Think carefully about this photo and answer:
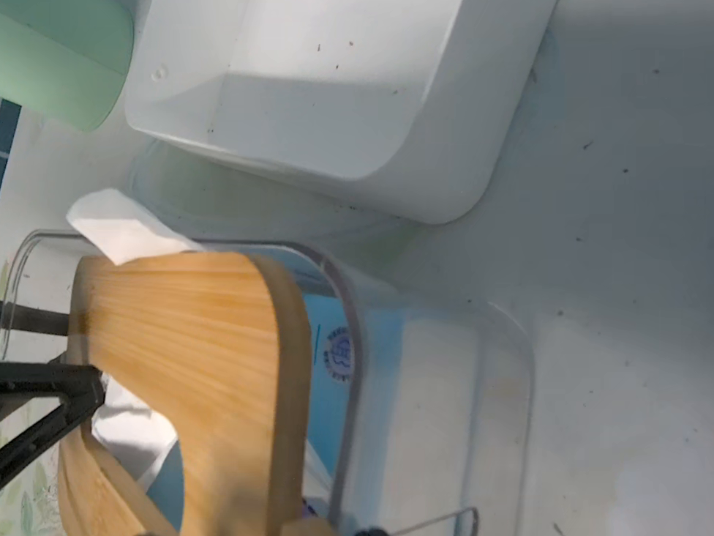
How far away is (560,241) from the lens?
7.42 inches

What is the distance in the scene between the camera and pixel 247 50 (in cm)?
29.7

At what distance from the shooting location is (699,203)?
0.172 metres

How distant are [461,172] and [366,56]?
90 mm

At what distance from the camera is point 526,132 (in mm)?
200

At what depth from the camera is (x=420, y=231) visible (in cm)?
21.6

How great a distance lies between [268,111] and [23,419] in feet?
0.634

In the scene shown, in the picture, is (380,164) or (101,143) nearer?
(380,164)

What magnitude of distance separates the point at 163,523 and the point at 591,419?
13.4cm

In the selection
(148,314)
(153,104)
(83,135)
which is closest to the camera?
(148,314)

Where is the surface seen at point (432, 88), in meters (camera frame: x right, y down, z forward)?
(0.021, -0.050, 0.158)

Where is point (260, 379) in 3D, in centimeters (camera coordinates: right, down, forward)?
(-1.9, 2.0, 9.2)

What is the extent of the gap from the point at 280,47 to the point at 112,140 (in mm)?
191

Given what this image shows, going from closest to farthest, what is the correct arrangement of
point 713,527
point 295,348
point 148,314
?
point 295,348
point 148,314
point 713,527

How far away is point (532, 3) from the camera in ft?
0.623

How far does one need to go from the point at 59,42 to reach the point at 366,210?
276 millimetres

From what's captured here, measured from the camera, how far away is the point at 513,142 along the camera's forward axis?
202 millimetres

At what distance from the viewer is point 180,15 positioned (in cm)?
26.8

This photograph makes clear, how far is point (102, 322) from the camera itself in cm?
16.7

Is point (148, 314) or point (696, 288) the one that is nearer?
point (148, 314)

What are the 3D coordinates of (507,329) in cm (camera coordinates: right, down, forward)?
(5.0, 2.1, 19.2)

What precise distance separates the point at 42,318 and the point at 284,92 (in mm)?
168

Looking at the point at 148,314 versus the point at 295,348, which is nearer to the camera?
the point at 295,348
